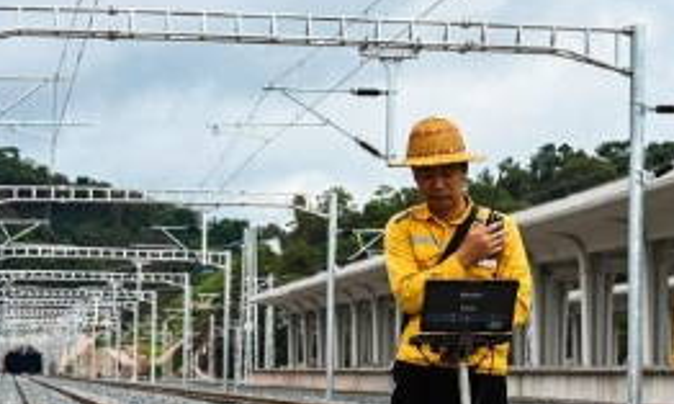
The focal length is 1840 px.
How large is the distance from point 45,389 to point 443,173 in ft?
205

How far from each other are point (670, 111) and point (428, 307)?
2168 centimetres

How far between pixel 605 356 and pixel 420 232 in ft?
172

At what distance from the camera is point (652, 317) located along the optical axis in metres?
56.3

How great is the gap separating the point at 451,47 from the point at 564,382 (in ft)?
72.8

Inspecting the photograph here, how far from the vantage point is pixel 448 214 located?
6.98 meters

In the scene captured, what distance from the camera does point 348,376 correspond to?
69.1 m

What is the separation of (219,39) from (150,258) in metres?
39.0

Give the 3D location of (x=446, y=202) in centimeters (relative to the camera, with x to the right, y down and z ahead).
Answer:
(41, 0, 693)

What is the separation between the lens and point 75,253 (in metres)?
64.3

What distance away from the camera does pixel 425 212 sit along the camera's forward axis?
7046 millimetres

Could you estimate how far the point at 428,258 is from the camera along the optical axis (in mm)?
6934

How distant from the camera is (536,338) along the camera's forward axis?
67.8m

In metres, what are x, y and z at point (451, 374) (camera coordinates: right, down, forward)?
(0.43, 0.65, 6.95)

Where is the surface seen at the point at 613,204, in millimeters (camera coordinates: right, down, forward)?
(6769, 63, 45629)

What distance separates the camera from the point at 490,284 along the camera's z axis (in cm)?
645

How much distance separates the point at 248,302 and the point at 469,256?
231 ft

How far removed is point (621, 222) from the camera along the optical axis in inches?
1950

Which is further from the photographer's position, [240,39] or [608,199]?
[608,199]
